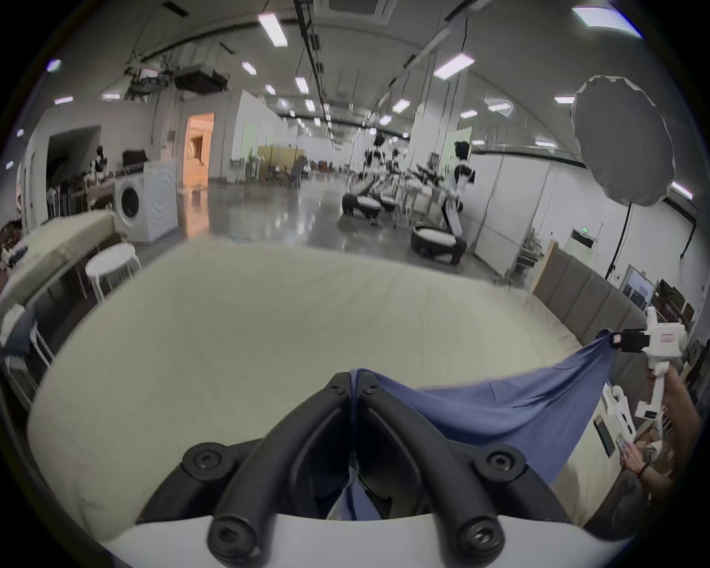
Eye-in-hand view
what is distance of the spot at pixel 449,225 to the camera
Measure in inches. Somewhere near 99.4 inches.
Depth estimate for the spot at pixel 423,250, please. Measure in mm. 2548 millimeters.
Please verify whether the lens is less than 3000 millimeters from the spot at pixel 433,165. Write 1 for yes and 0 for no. 0
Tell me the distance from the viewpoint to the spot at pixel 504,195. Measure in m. The spot at pixel 504,195 sits about 2.516 meters away.
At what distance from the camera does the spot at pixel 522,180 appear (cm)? 211.7 centimeters.
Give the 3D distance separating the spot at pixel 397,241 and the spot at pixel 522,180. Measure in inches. Close to 84.6 inches.
